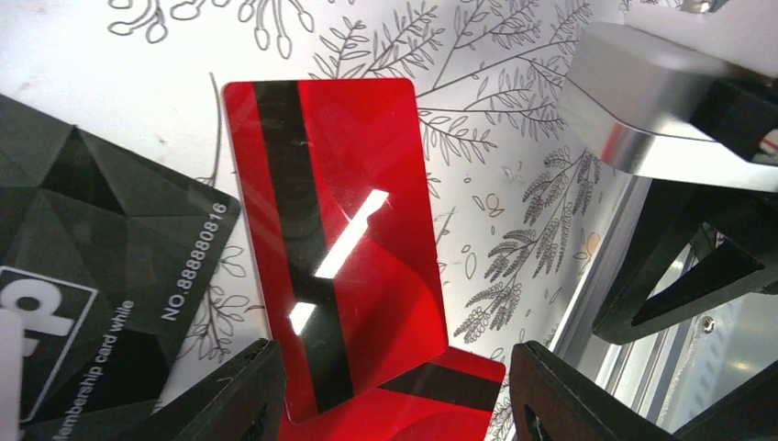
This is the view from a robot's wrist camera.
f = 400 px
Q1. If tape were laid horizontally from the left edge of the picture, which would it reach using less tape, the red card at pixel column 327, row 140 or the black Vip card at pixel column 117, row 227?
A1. The black Vip card.

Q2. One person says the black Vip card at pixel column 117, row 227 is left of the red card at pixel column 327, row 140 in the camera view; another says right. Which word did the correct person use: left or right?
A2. Left.

